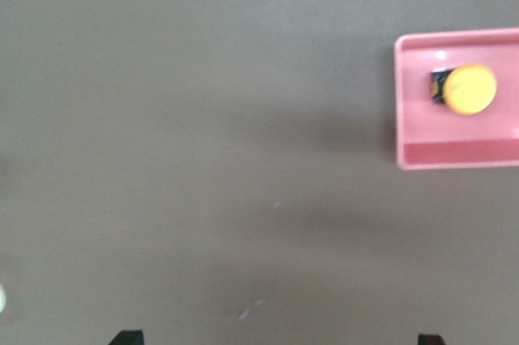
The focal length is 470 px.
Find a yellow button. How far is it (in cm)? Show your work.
Pixel: (471, 84)
Endpoints: (444, 89), (495, 89)
Size in the image = 495 − 444 = 51 px
Real size ≈ 4.0 cm
Distance from the camera = focal length × real size / size in the image = 470 × 4.0 / 51 = 36.9 cm
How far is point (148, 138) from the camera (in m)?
0.473
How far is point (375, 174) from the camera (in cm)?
46.5
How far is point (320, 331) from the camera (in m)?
0.511
